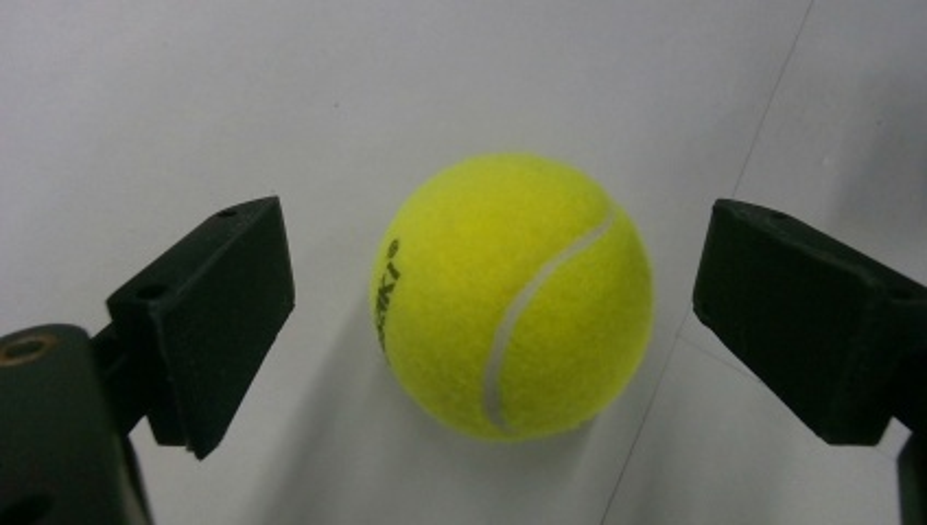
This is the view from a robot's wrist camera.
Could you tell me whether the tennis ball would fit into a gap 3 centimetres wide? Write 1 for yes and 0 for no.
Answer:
0
